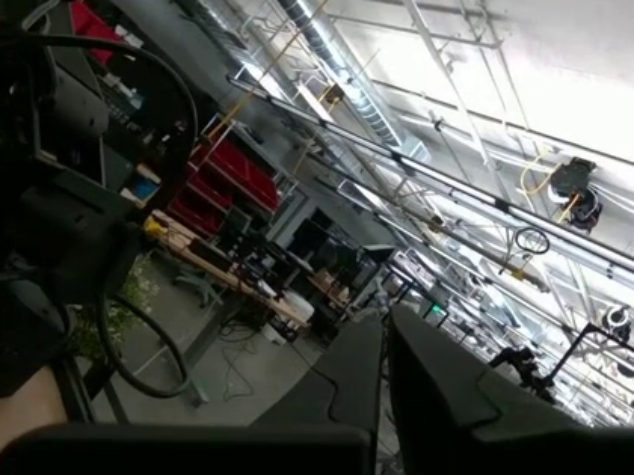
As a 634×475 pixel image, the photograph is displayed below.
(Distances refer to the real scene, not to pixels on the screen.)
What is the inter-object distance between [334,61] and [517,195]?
7.006ft

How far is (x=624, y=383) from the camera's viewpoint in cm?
372.7

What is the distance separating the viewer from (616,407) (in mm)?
3818

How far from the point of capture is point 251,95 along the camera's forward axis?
5058 mm

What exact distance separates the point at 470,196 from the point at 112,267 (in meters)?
4.53

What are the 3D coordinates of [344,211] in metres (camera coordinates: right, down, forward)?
(0.303, -0.272, 5.178)

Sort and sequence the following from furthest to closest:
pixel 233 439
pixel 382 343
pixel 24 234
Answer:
pixel 24 234 > pixel 382 343 > pixel 233 439

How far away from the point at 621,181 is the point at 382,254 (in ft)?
7.08

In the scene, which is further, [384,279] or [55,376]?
[384,279]

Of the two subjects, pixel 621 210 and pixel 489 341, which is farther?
pixel 489 341

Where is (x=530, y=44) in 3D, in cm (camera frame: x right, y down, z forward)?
(138.1, -124.7, 307.8)

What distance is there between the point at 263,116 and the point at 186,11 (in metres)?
1.21

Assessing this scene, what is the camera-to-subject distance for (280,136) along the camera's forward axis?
5143 millimetres

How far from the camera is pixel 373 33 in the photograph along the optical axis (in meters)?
4.12

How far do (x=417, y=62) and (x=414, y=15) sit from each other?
0.76 metres

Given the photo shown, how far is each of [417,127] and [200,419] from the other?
361.6cm

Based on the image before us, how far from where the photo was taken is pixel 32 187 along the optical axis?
0.29m

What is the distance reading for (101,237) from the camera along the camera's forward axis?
0.995 feet

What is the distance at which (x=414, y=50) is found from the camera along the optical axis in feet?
12.95

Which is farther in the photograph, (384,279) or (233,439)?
(384,279)

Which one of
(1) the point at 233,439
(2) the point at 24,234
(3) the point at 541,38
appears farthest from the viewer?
(3) the point at 541,38

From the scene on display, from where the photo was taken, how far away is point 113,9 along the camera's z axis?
431.6cm

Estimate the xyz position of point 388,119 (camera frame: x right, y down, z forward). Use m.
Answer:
(0.735, -1.198, 4.925)
